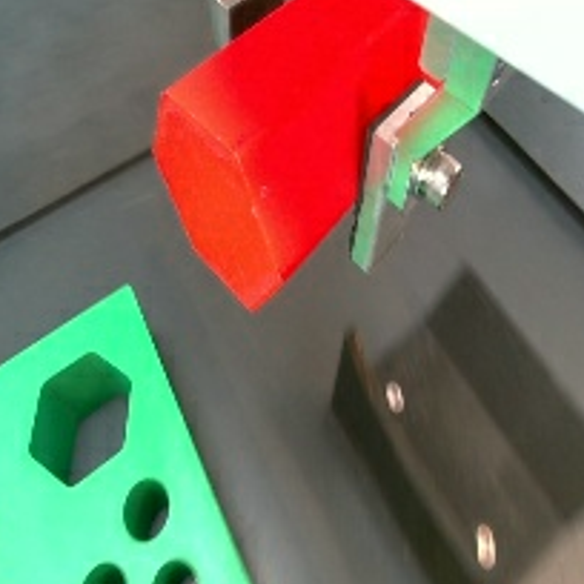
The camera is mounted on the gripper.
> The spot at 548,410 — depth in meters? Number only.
0.257
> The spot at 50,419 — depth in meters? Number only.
0.241
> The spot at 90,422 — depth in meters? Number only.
0.275
